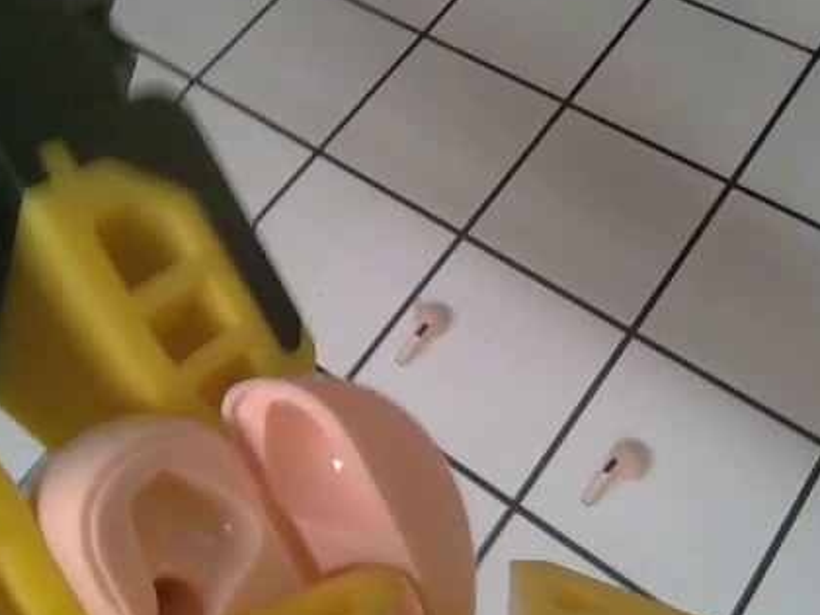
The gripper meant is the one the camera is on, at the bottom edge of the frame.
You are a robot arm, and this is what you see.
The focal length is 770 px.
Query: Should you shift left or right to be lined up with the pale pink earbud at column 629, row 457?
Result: Right
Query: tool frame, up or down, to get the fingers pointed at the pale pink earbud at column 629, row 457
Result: Down
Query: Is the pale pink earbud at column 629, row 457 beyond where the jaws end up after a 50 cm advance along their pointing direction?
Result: No
